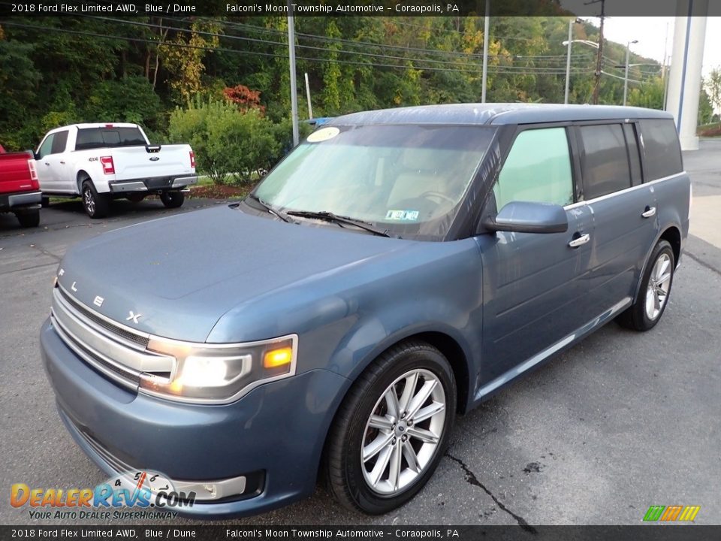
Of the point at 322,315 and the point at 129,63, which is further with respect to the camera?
the point at 129,63

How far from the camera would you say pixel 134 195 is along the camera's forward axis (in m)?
11.8

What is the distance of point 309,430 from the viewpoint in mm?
2086

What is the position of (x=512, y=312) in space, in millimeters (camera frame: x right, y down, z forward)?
(801, 223, 2938)

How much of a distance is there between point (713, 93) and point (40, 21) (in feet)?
249

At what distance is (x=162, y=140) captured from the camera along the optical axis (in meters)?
29.3

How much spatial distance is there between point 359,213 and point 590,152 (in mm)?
1702

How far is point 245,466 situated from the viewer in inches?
78.9

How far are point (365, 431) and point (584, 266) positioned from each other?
1.92 m

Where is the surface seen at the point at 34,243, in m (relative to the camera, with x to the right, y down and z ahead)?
(-5.20, -0.43, 8.91)

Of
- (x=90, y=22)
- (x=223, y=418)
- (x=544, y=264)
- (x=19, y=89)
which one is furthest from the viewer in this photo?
(x=90, y=22)

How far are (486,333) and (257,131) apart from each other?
1448 centimetres

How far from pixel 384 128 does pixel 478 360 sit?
1.48 metres

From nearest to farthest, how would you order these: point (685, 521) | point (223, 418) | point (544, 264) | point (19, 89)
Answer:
point (223, 418) < point (685, 521) < point (544, 264) < point (19, 89)

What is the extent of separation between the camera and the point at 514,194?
3014 millimetres

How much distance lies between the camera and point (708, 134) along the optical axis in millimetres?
55531

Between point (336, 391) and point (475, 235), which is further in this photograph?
point (475, 235)

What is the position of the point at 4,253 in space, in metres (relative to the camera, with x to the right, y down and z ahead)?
(-5.24, -0.25, 8.21)

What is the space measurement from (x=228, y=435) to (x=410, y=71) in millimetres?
53653

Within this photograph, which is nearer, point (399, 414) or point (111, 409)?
point (111, 409)

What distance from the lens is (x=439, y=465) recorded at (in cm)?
289

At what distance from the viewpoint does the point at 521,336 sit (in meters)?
3.05

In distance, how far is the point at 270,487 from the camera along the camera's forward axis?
209cm
